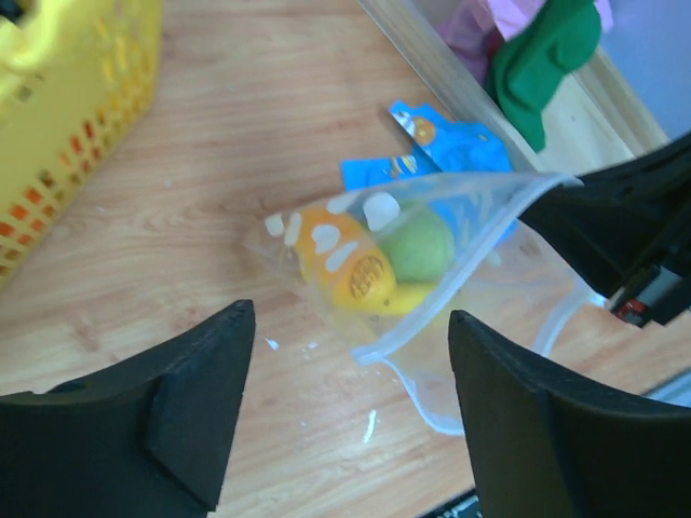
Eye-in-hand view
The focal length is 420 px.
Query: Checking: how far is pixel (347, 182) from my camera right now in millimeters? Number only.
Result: 478
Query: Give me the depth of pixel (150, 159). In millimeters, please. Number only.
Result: 414
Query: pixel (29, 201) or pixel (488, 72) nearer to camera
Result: pixel (29, 201)
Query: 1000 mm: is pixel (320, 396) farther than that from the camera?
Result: no
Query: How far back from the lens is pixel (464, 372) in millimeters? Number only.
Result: 127
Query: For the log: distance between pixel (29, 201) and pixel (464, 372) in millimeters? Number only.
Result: 325
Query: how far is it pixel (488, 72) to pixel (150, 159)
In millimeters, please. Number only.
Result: 395
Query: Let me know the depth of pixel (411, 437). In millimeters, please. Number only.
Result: 463
